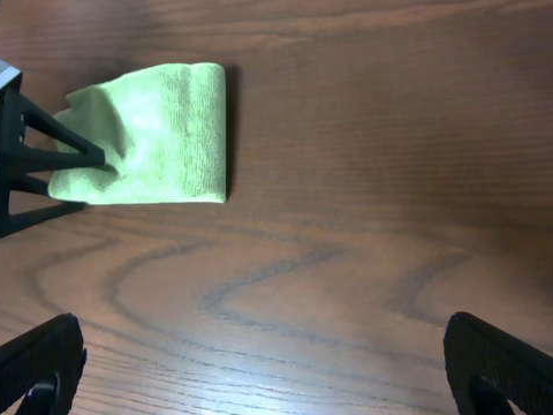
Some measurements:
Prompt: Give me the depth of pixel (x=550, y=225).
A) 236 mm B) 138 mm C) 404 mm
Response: A)

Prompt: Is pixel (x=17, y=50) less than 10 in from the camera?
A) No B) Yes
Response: A)

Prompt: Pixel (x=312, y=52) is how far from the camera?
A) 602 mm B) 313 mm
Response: B)

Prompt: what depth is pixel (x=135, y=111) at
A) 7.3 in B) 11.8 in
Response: B)

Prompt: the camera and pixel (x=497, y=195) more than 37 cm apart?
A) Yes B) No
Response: B)

